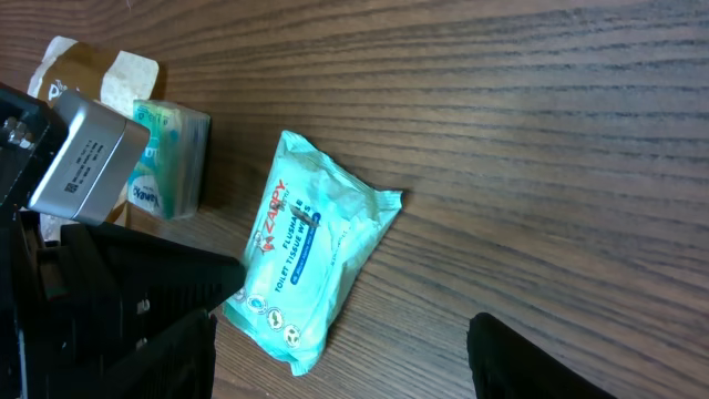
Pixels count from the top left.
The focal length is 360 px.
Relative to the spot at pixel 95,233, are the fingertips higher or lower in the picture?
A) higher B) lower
B)
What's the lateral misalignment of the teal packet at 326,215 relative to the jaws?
left 1.3 cm
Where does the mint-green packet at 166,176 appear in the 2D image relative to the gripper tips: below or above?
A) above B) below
A)
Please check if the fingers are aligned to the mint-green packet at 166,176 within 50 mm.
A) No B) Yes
A)
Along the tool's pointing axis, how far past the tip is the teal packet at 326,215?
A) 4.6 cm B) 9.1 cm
B)
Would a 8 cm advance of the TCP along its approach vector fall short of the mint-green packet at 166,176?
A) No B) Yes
B)
